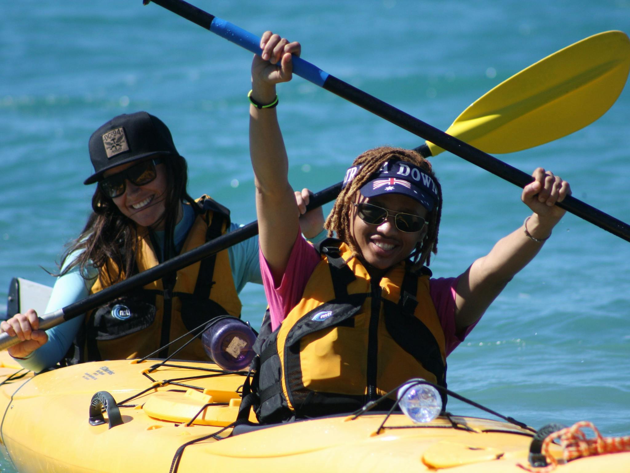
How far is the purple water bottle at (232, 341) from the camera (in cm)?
1628.8
